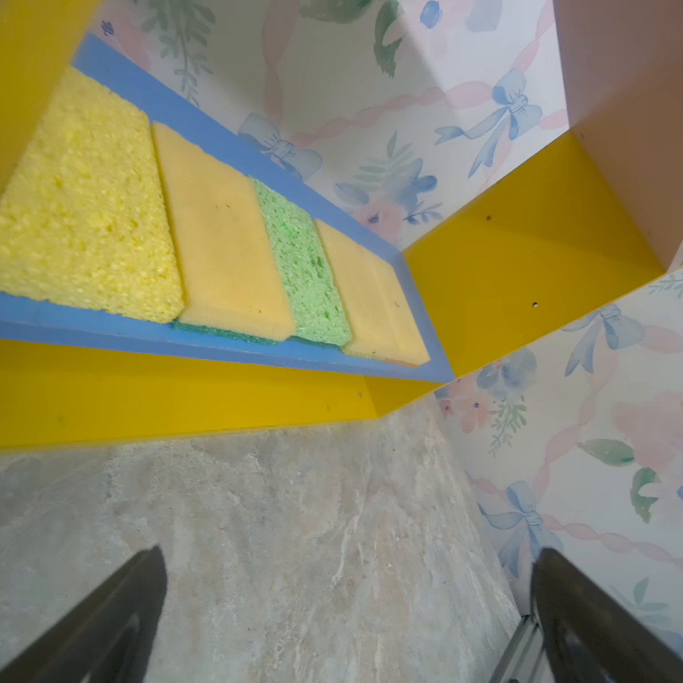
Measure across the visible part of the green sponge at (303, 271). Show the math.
Real size ≈ 11.8 cm
Opposite edges: (279, 194), (326, 343)
Size in the image = √((326 - 279)² + (343 - 194)²) = 156 px
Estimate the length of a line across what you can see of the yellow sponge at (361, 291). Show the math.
Real size ≈ 12.2 cm
Opposite edges: (338, 231), (388, 360)
Size in the image = √((388 - 338)² + (360 - 231)²) = 138 px
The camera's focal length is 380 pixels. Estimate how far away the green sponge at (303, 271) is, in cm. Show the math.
Distance from the camera = focal length × real size / size in the image = 380 × 11.8 / 156 = 28.7 cm
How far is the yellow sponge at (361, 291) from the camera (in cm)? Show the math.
Distance from the camera = focal length × real size / size in the image = 380 × 12.2 / 138 = 33.6 cm
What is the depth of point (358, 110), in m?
0.571
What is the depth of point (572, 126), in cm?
45.3
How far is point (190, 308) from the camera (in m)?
0.178
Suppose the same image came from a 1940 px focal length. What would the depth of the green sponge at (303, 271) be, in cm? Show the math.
Distance from the camera = focal length × real size / size in the image = 1940 × 11.8 / 156 = 146.7 cm
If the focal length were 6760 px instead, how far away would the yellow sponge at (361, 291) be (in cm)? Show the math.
Distance from the camera = focal length × real size / size in the image = 6760 × 12.2 / 138 = 597.6 cm
